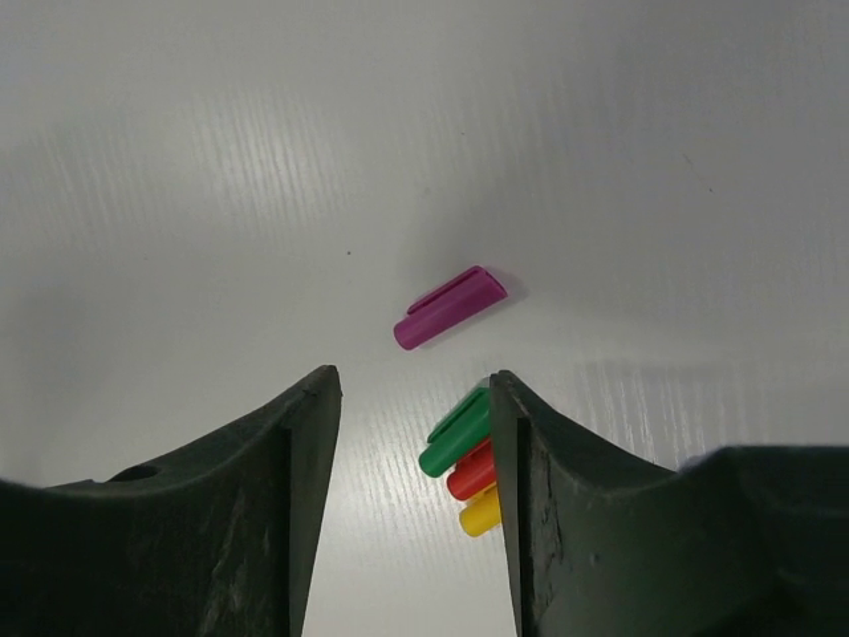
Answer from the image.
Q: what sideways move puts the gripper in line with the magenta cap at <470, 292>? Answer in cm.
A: 1.5 centimetres to the right to line up with the magenta cap at <470, 292>.
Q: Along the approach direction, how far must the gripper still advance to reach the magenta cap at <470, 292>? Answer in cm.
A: 3.7 centimetres ahead.
